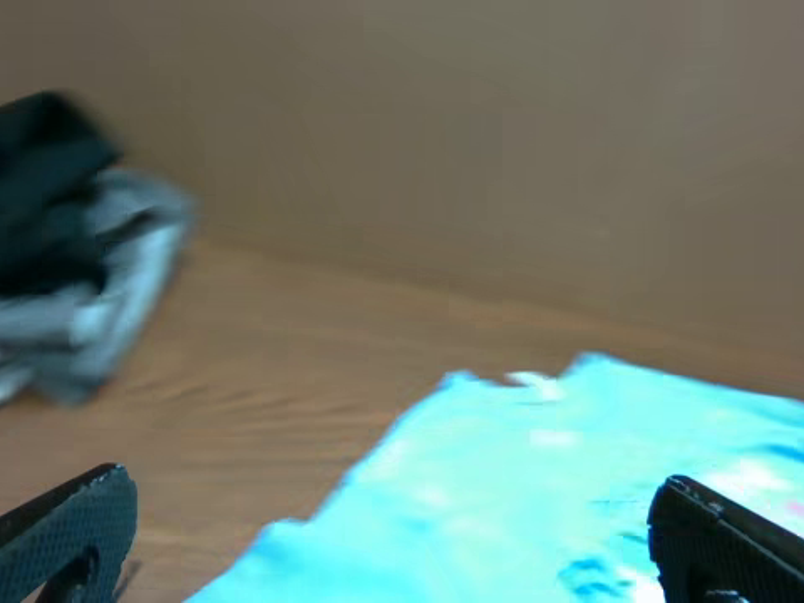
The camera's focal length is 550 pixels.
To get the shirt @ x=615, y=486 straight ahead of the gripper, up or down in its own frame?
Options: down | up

down

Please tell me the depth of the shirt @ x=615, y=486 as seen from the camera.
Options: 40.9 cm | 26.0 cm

40.9 cm

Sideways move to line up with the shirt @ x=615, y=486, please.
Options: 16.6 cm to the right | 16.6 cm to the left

16.6 cm to the right

